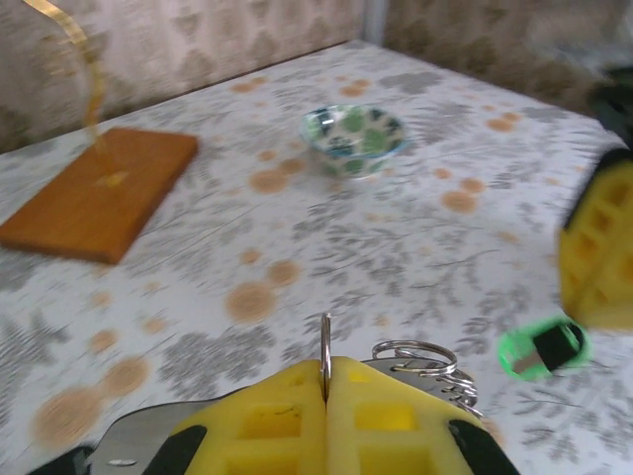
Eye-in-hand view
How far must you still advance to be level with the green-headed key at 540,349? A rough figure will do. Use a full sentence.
In the pointing direction, the distance still to close between the jaws and the green-headed key at 540,349 is 6 cm.
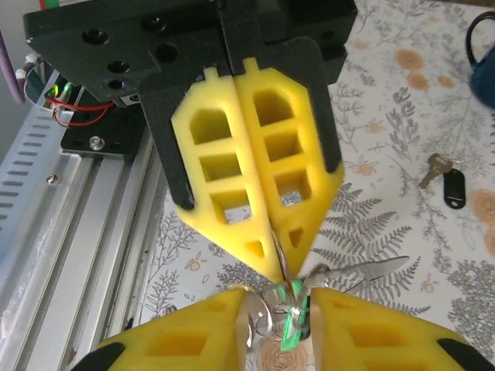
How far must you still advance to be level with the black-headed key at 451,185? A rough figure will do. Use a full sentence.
In the pointing direction, the distance still to close between the jaws and the black-headed key at 451,185 is 24 cm.
